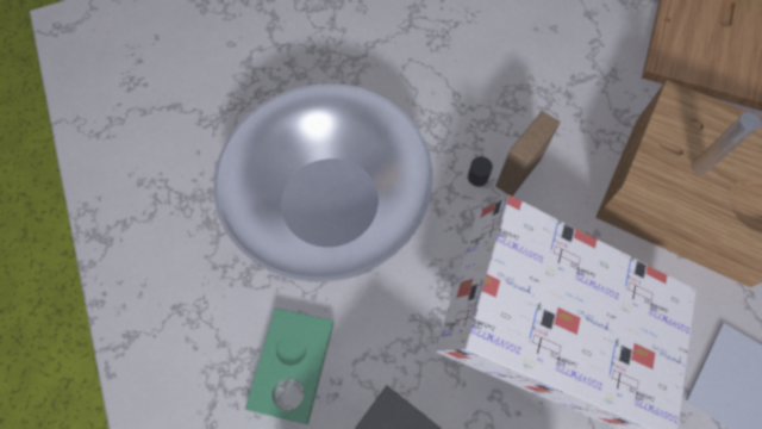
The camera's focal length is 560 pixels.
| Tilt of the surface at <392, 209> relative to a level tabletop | 36° |
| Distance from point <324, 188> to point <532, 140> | 0.18 m |
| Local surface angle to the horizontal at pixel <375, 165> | 34° |
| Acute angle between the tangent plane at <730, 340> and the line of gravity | 90° |
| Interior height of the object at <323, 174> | 0.05 m |
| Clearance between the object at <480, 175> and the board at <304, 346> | 0.17 m |
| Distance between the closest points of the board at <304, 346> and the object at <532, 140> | 0.18 m |
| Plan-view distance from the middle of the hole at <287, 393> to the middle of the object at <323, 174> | 0.16 m |
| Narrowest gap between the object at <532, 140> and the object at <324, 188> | 0.06 m |
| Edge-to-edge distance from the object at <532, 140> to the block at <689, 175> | 0.06 m |
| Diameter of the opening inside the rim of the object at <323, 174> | 0.17 m |
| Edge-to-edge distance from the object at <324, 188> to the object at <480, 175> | 0.04 m |
